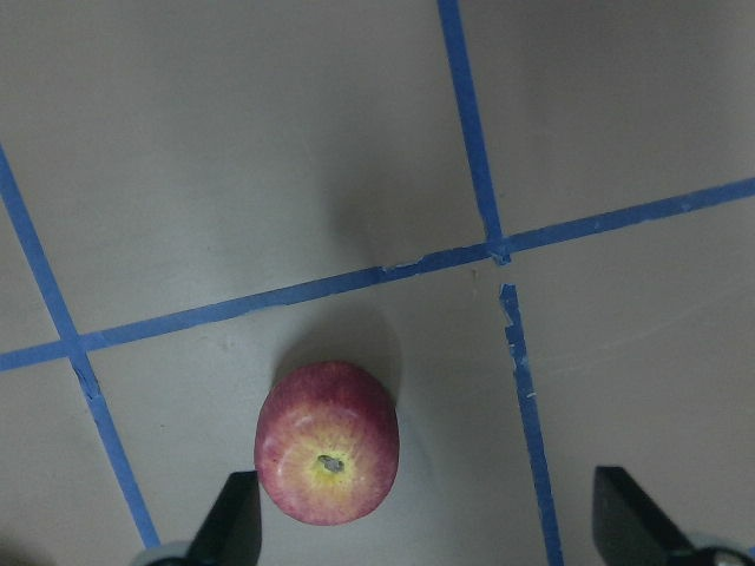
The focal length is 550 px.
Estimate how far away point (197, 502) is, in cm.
33.9
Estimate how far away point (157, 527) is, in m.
0.343
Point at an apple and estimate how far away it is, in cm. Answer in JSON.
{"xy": [326, 442], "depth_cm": 26.3}
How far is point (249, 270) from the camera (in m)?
0.294
